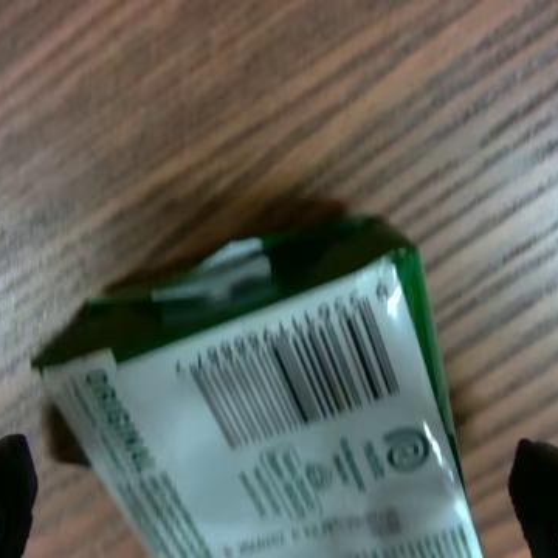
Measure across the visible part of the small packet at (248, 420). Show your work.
Actual size ~ 5.2 cm
Endpoints: (88, 454), (444, 380)
Size in pixels = sqrt((444 - 88)**2 + (454 - 380)**2) = 364 px
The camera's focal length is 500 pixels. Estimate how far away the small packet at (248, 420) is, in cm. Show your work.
Distance = focal length * actual size / size in pixels = 500 * 5.2 / 364 = 7.1 cm
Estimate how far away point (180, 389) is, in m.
0.068
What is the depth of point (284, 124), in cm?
8.3
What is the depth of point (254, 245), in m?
0.088
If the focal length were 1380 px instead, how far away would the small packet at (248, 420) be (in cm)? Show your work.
Distance = focal length * actual size / size in pixels = 1380 * 5.2 / 364 = 19.7 cm
